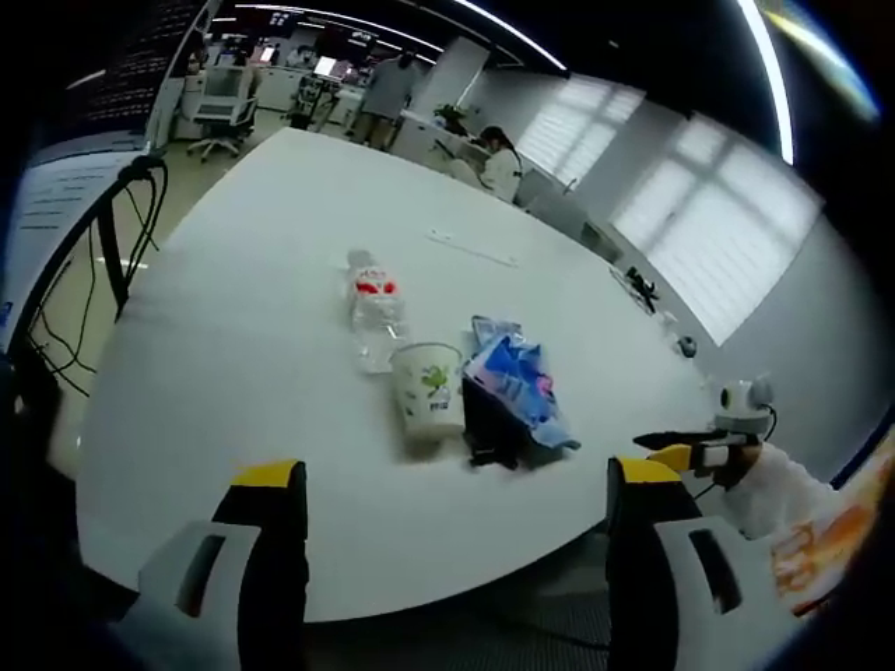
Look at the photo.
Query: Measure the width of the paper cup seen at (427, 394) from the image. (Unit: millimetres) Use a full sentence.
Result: In reality, the paper cup seen at (427, 394) is 61 millimetres wide.
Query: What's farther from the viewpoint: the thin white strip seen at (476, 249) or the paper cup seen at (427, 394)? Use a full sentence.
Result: For the thin white strip seen at (476, 249) versus the paper cup seen at (427, 394), the deeper object is the thin white strip.
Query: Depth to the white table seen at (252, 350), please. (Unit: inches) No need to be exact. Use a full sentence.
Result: The white table seen at (252, 350) sits 10 inches from the camera.
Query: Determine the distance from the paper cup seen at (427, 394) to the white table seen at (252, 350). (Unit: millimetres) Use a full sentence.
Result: The white table seen at (252, 350) lies at a distance from the paper cup seen at (427, 394) of about 184 millimetres.
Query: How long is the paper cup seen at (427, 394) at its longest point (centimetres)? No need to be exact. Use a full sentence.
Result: The true length of the paper cup seen at (427, 394), not its pixel size, is 9 centimetres.
